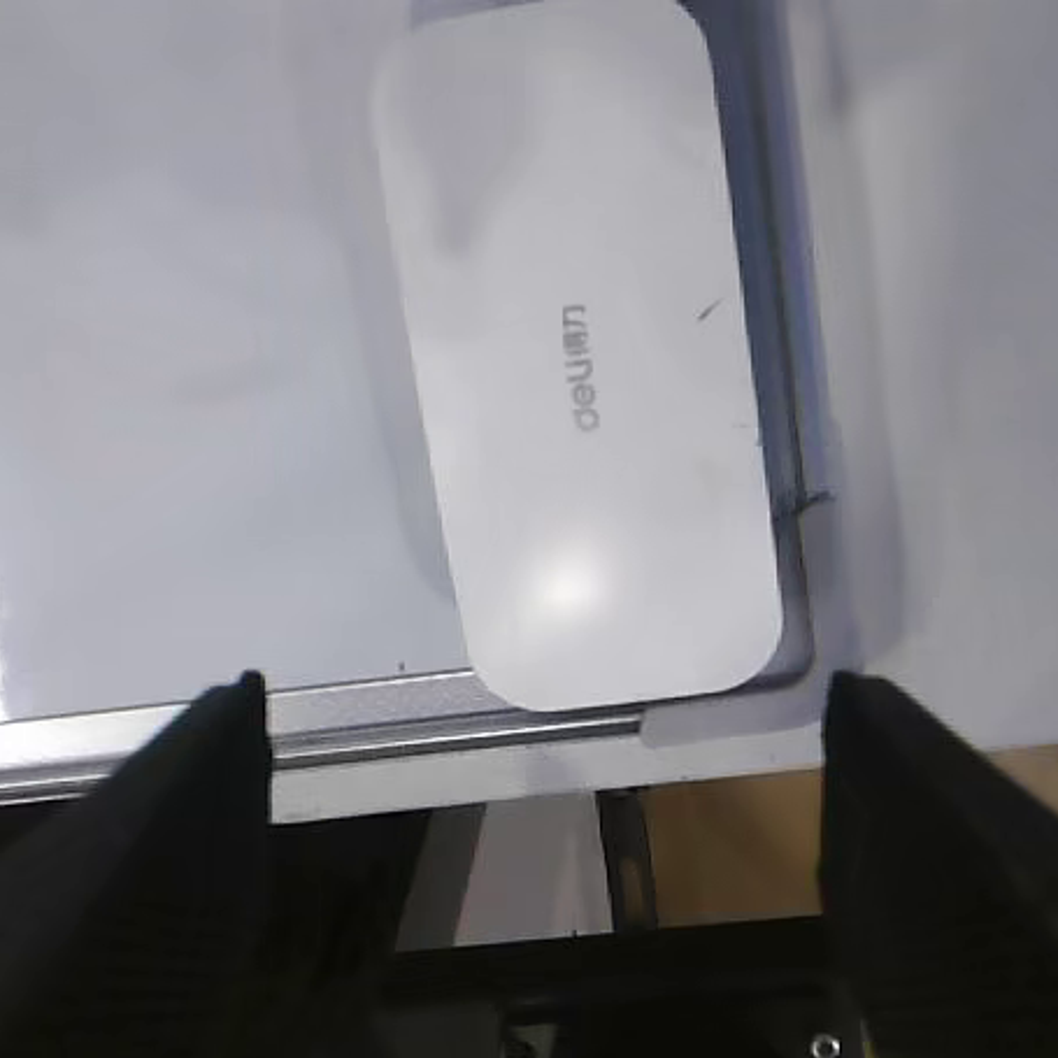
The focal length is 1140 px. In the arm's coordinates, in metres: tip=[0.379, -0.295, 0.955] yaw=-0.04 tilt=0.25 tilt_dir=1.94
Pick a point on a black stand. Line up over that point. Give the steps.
Black stand: pixel (615, 1024)
Where the gripper would land: (579, 553)
Gap right in the image ≈ 0.007 m
Gap up in the image ≈ -0.122 m
Image right, in the arm's axes = (cos(yaw), sin(yaw)) = (cos(-0.04), sin(-0.04)) = (0.999, -0.040)
Image up, in the arm's axes = (-sin(yaw), cos(yaw)) = (0.040, 0.999)
Move = gap right * image right + gap up * image up = 0.007 * (0.999, -0.040) + (-0.122) * (0.040, 0.999) = (0.002, -0.122) m
New position = tip + move = (0.379, -0.295) + (0.002, -0.122) = (0.381, -0.417) m
Distance to move = sqrt(0.002^2 + (-0.122)^2) = 0.122 m
Lined up before the move (within 0.02 m)? 0.122 >= 0.02, so no
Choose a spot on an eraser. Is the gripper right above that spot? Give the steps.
Eraser: pixel (580, 349)
Where the gripper would land: (579, 553)
Gap right in the image ≈ -0.001 m
Gap up in the image ≈ 0.038 m
Image right, in the arm's axes = (cos(yaw), sin(yaw)) = (cos(-0.04), sin(-0.04)) = (0.999, -0.040)
Image up, in the arm's axes = (-sin(yaw), cos(yaw)) = (0.040, 0.999)
Move = gap right * image right + gap up * image up = -0.001 * (0.999, -0.040) + 0.038 * (0.040, 0.999) = (0.001, 0.038) m
New position = tip + move = (0.379, -0.295) + (0.001, 0.038) = (0.380, -0.257) m
Distance to move = sqrt(0.001^2 + 0.038^2) = 0.038 m
Lined up (within 0.02 m)? 0.038 >= 0.02, so no
